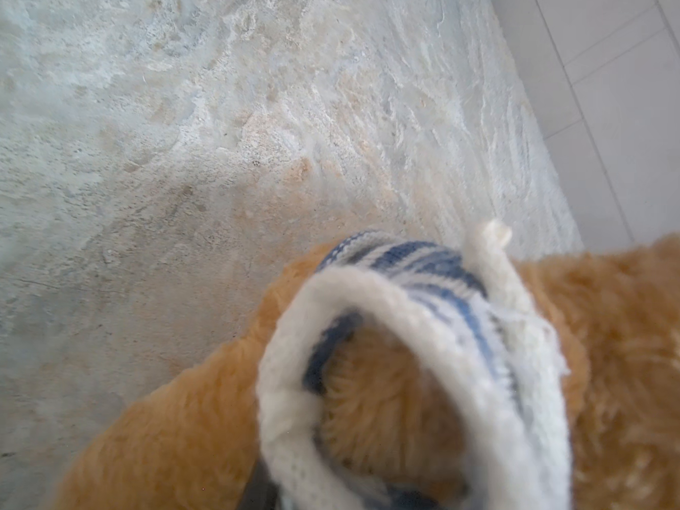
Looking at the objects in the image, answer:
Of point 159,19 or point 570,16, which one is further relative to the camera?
point 570,16

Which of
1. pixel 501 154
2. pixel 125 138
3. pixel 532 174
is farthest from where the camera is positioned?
pixel 532 174

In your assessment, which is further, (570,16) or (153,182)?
(570,16)

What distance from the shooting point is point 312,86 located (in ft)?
1.037

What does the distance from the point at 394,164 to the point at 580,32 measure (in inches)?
21.38

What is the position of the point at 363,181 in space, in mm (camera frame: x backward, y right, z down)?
(-323, 18, -61)

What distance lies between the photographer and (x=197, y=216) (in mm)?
210

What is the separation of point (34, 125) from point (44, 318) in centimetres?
9.8

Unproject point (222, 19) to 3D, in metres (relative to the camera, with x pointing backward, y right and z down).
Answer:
(-0.270, -0.096, -0.176)

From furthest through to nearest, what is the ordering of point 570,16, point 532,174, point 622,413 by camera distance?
point 570,16 > point 532,174 > point 622,413

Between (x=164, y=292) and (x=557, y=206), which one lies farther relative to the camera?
(x=557, y=206)

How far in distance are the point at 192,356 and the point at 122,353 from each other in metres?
0.036

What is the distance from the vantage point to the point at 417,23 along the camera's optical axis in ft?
1.598

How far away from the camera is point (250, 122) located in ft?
0.850

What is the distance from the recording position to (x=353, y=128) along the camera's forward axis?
1.102 ft

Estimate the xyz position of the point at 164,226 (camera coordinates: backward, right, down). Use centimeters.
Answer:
(-19.4, -10.7, -1.6)

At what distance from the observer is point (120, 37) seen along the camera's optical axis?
0.210m

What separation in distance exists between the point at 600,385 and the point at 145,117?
24.3 centimetres

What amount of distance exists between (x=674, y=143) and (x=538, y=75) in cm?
23.4

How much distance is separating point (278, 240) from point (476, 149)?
349 millimetres

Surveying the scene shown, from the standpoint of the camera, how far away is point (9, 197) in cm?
14.8

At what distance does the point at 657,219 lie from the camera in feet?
2.057

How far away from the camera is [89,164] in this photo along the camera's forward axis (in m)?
0.177
